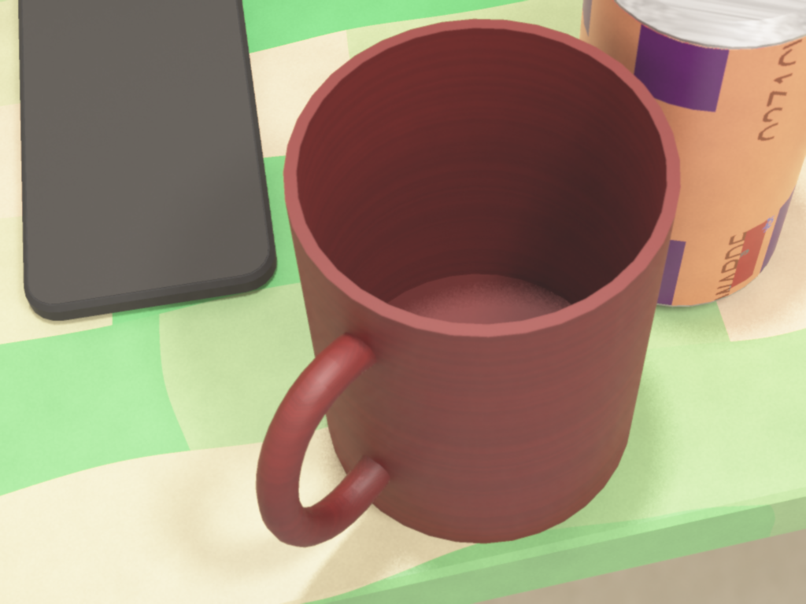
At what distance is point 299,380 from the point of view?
0.310 metres

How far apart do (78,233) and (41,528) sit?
0.312ft

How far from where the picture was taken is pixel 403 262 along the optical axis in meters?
0.416

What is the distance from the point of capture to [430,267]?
0.424 m

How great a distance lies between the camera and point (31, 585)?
1.276ft

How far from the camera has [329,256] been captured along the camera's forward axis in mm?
374

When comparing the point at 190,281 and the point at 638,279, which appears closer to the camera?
the point at 638,279

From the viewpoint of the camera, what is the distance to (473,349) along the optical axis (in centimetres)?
30.0

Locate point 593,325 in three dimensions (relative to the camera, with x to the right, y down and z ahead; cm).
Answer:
(4.1, 0.5, 30.3)

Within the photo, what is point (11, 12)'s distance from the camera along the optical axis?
0.503 m

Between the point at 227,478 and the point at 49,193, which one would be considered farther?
the point at 49,193

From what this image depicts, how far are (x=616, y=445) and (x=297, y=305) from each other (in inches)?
4.34

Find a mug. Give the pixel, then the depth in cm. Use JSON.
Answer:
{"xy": [471, 232], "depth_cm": 41.3}

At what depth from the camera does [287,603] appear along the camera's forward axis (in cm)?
38.4

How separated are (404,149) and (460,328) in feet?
0.294

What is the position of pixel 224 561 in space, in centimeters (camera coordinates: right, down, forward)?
(-4.9, 7.1, 39.0)

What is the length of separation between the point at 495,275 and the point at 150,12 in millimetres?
158

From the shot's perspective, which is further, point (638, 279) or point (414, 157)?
point (414, 157)
